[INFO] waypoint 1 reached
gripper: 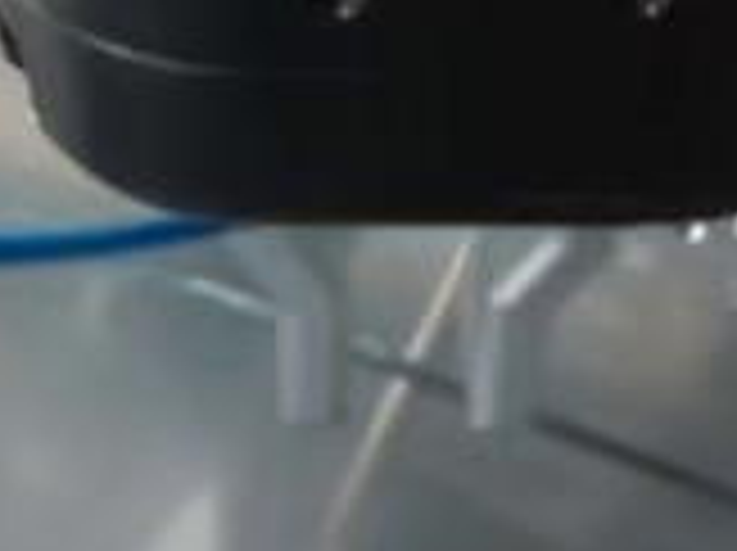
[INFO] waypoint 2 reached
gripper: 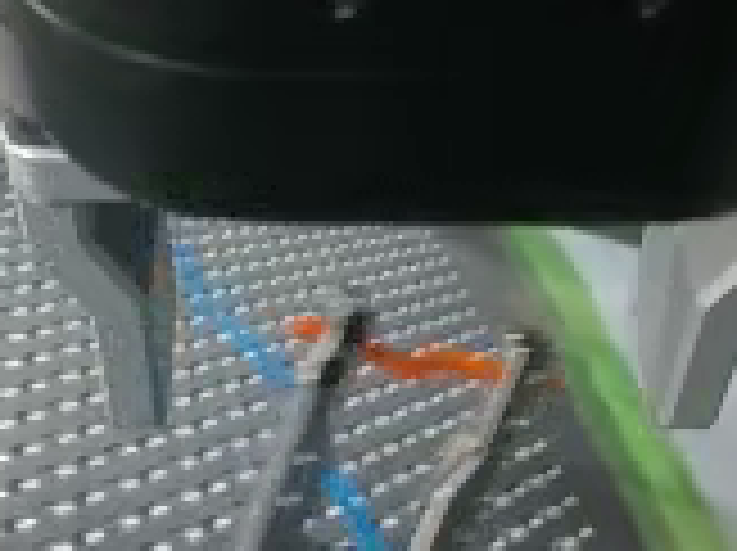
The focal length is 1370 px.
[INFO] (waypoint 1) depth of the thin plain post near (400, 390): 18.0 centimetres
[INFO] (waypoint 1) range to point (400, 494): 16.3 centimetres
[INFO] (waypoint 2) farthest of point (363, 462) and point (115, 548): Point (363, 462)
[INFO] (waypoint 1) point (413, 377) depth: 18.3 centimetres
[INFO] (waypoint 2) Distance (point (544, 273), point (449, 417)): 22.1 centimetres
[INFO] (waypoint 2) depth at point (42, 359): 47.6 centimetres
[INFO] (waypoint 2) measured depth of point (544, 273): 74.6 centimetres
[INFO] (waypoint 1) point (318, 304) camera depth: 18.7 centimetres
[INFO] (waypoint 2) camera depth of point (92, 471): 42.1 centimetres
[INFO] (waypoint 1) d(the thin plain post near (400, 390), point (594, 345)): 4.0 centimetres
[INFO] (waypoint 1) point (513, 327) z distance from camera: 20.1 centimetres
